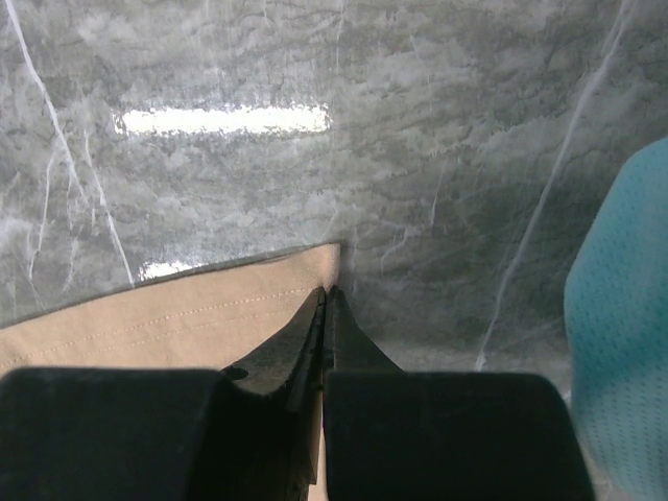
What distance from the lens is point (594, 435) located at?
6.5 cm

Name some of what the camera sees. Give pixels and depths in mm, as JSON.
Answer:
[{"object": "stitched tan hem", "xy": [188, 313], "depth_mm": 164}]

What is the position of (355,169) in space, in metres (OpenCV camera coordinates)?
(0.004, -0.026, 0.136)

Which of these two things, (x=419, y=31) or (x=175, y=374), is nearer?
(x=175, y=374)

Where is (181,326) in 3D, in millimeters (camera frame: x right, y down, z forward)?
(-66, 32, 166)

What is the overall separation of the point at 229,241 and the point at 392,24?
91 mm

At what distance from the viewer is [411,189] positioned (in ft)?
0.445

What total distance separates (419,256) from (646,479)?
3.48 inches

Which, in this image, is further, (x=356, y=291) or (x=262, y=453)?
(x=356, y=291)

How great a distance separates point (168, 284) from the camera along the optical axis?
6.35 inches

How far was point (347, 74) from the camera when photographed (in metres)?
0.127

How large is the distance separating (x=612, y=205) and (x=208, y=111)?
0.122m

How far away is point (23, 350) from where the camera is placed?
18.3 cm

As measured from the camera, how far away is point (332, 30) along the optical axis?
0.124 m

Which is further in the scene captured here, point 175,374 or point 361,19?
point 361,19

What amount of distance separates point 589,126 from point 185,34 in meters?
0.129

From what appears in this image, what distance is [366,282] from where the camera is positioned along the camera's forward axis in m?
0.149

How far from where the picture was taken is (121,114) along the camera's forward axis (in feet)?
0.465
